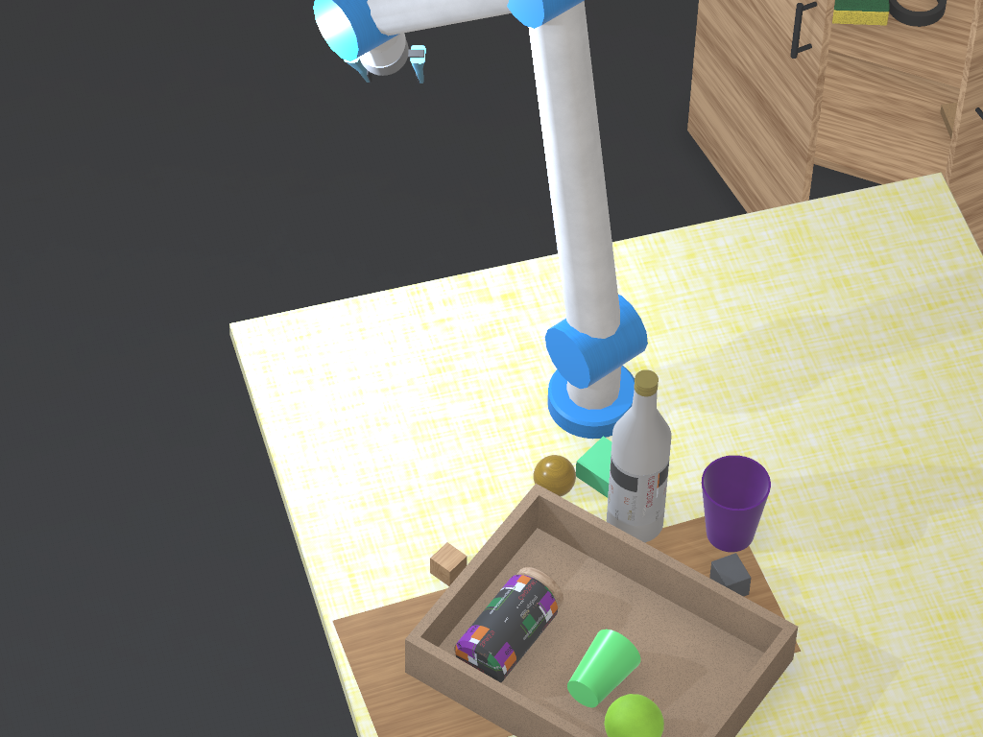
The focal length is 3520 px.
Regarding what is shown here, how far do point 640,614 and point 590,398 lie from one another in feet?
1.06

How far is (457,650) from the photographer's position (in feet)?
14.66

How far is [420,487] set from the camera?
15.406 ft

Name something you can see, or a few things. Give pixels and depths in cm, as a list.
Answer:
- bottle (639, 463): 450.7 cm
- jar (511, 623): 446.6 cm

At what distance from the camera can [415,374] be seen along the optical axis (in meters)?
4.82

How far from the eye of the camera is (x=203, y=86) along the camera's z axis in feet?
20.26

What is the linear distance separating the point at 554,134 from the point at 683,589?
0.62 metres

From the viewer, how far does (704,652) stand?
4532 millimetres

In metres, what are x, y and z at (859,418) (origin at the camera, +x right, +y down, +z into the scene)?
(0.500, 0.068, 4.781)

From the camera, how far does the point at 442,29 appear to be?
20.584 ft

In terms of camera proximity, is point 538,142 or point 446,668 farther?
point 538,142

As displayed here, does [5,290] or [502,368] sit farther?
[5,290]

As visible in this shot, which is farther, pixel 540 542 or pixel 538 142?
pixel 538 142

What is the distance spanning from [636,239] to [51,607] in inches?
45.75

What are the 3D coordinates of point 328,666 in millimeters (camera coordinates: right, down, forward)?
(-250, 459, 5415)

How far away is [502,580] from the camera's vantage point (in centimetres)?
459.8

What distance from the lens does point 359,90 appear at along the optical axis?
617.7cm

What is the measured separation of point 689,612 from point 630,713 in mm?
234
